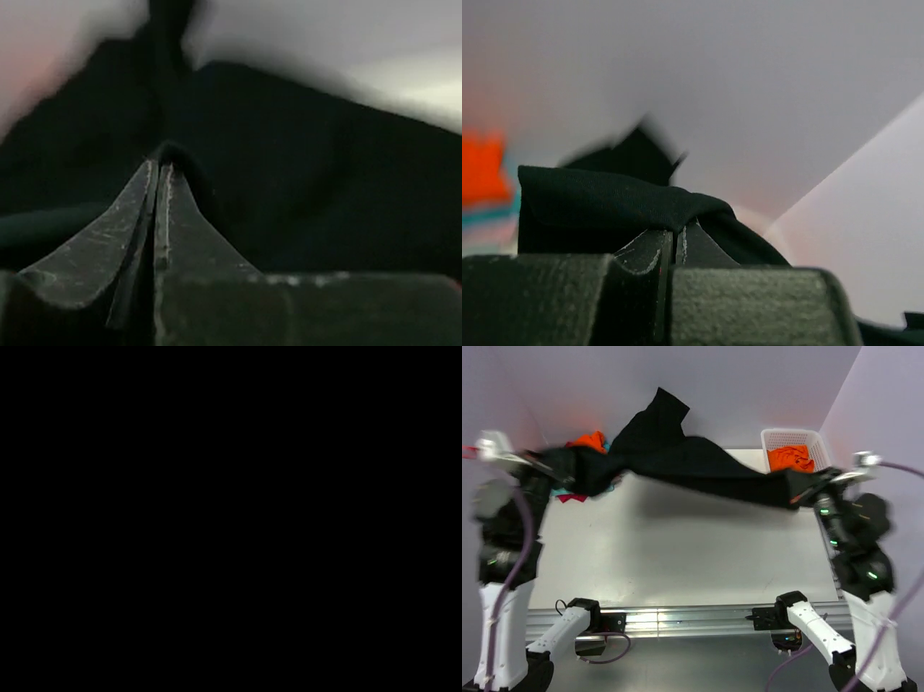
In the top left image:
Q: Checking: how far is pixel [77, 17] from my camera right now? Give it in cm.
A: 85.2 centimetres.
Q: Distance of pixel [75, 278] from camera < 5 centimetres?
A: No.
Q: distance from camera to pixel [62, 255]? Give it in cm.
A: 8.6 centimetres.
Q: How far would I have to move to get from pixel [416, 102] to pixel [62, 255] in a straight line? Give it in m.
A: 0.687 metres.
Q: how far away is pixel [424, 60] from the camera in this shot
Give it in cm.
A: 74.4 centimetres.
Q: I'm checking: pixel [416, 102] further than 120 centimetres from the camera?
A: No.
